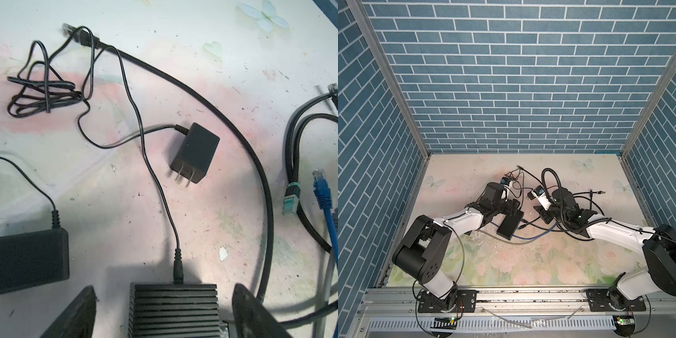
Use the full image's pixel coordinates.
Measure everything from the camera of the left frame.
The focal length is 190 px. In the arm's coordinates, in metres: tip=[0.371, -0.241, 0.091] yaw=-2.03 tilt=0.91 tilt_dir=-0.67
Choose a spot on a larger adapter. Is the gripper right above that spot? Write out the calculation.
Larger adapter: at (24, 261)
Where the gripper would land: (142, 287)
Gap right in the picture ≈ -0.080 m
Gap up in the picture ≈ 0.016 m
Picture right, in the arm's axes = (cos(yaw), sin(yaw)) = (cos(-2.03), sin(-2.03)) = (-0.443, -0.896)
Picture up, in the arm's axes = (-sin(yaw), cos(yaw)) = (0.896, -0.443)
Move = gap right * picture right + gap up * picture up = -0.080 * (-0.443, -0.896) + 0.016 * (0.896, -0.443) = (0.050, 0.065) m
Goal = tip + move = (0.371, -0.241) + (0.050, 0.065) = (0.421, -0.176) m
Length of the move = sqrt(0.050^2 + 0.065^2) = 0.082 m
Lined up (within 0.02 m)? 0.082 >= 0.02, so no
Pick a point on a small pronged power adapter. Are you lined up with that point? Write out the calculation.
Small pronged power adapter: at (194, 152)
Where the gripper would land: (142, 287)
Gap right in the picture ≈ 0.049 m
Gap up in the picture ≈ 0.112 m
Picture right, in the arm's axes = (cos(yaw), sin(yaw)) = (cos(-2.03), sin(-2.03)) = (-0.443, -0.896)
Picture up, in the arm's axes = (-sin(yaw), cos(yaw)) = (0.896, -0.443)
Move = gap right * picture right + gap up * picture up = 0.049 * (-0.443, -0.896) + 0.112 * (0.896, -0.443) = (0.079, -0.094) m
Goal = tip + move = (0.371, -0.241) + (0.079, -0.094) = (0.450, -0.335) m
Length of the move = sqrt(0.079^2 + (-0.094)^2) = 0.123 m
Lined up (within 0.02 m)? 0.123 >= 0.02, so no
